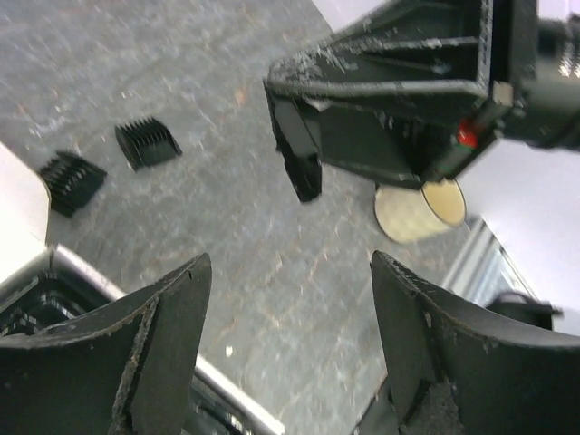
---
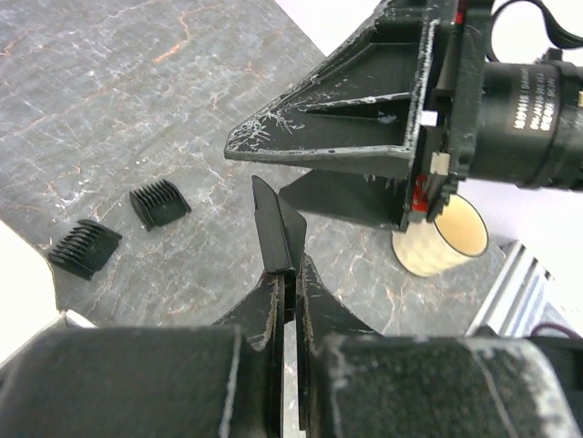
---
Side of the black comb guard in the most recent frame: left.
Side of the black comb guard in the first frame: left.
